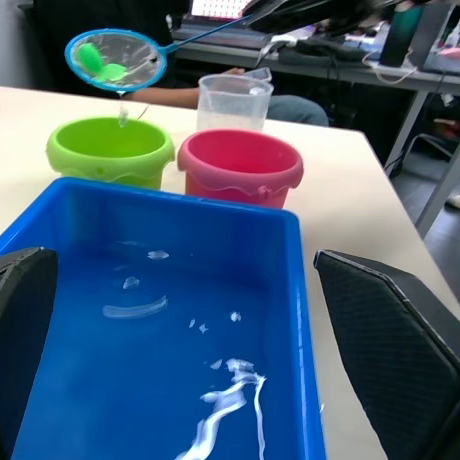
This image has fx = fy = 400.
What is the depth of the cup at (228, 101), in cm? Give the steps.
True span ≈ 9.7 cm
Opposite edges: (198, 101), (268, 102)
Apparent span = sqrt((268 - 198)^2 + (102 - 101)^2) = 70 px
Depth = focal length * true span / apparent span = 400 * 9.7 / 70 = 55.4 cm
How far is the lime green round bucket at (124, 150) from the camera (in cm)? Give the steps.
True span ≈ 12.0 cm
Opposite edges: (49, 139), (172, 158)
Apparent span = sqrt((172 - 49)^2 + (158 - 139)^2) = 124 px
Depth = focal length * true span / apparent span = 400 * 12.0 / 124 = 38.7 cm
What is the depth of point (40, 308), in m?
0.086
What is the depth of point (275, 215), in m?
0.316
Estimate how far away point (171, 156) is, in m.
0.393
